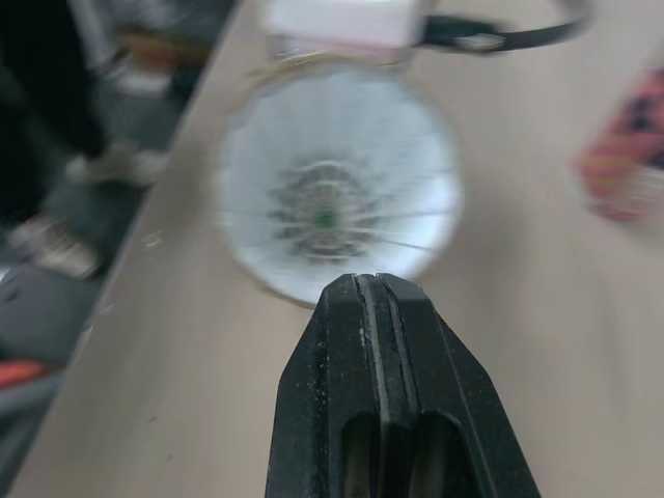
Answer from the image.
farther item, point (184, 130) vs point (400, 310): Point (184, 130)
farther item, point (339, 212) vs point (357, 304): Point (339, 212)
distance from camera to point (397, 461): 5.9 cm
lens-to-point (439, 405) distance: 5.8 cm
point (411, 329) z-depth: 6.9 cm
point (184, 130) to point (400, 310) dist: 27.0 cm
